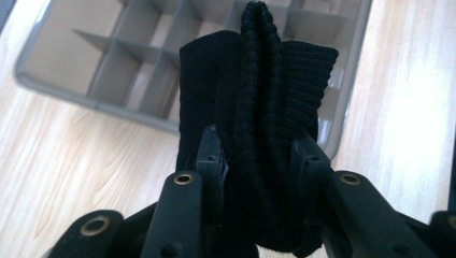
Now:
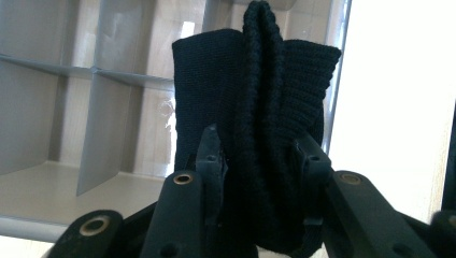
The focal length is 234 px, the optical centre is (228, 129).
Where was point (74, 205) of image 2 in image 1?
hidden
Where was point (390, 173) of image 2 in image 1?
[404, 162]
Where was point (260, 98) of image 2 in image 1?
moved
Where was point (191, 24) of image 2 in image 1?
hidden
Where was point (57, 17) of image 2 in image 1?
[186, 38]
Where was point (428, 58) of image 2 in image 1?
[433, 83]
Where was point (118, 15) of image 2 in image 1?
hidden
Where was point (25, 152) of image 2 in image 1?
[153, 109]
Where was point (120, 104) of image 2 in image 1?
hidden
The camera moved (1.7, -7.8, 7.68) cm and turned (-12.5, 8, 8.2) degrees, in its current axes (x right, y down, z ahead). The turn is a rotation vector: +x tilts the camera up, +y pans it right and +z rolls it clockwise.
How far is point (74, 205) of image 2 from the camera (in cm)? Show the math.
Match in image 1: hidden, so can't triangulate
Depth by eye ≈ 12.3 cm
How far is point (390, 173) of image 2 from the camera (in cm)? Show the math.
Match in image 1: (404, 162)
Lens distortion: small
Without the rotation = (404, 162) rotated by (12.5, -8, -8.2) degrees = (357, 89)
Parallax in y = 89 - 173 = -84 px
Pixels from centre = 89 - 129 = -40 px
Depth = (focal length · move down - pixels from centre · move ahead) / parallax = (234 · (-7.8) - (-40) · 7.68) / (-84) = (-1825.2 - (-307.2)) / (-84) = -1518 / (-84) = 18.1 cm
